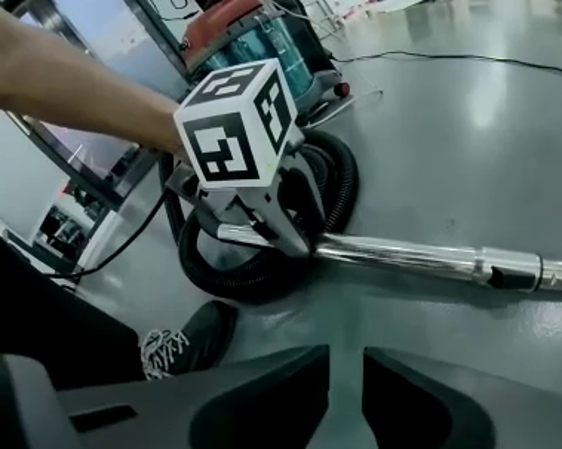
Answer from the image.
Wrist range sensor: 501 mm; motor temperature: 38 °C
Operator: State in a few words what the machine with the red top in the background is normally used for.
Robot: Cleaning floors by suction
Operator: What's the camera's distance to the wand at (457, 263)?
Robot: Maybe 18.8 cm.
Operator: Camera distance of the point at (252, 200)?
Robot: About 23.5 cm.
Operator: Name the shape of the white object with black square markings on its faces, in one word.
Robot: Cube
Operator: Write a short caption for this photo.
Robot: Handling a vacuum hose and metal tube
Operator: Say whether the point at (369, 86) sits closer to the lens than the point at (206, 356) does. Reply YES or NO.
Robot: NO
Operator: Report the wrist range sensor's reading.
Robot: The wrist range sensor reads 501 mm.
